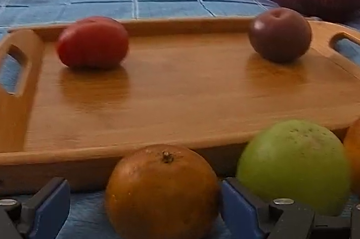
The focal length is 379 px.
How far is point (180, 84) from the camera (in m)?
0.314
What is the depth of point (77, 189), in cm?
19.9
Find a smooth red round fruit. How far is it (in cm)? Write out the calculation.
Location: (93, 43)
Opposite edges: (56, 42), (128, 43)
Apparent span = sqrt((128 - 56)**2 + (43 - 42)**2) = 72 px
Real span ~ 6.4 cm
Depth = focal length * real span / apparent span = 379 * 6.4 / 72 = 33.7 cm
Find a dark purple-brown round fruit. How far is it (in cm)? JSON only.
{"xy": [281, 35], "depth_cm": 34.3}
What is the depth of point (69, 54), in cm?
32.1
